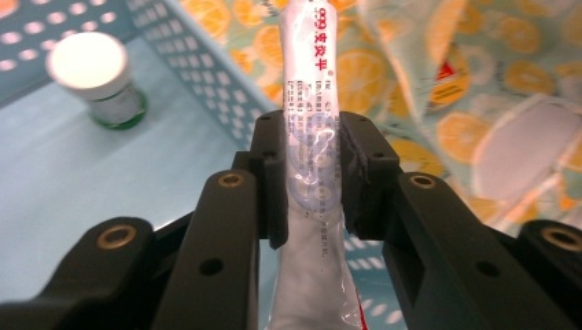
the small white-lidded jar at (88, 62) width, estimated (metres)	0.036
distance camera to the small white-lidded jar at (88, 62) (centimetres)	17.2
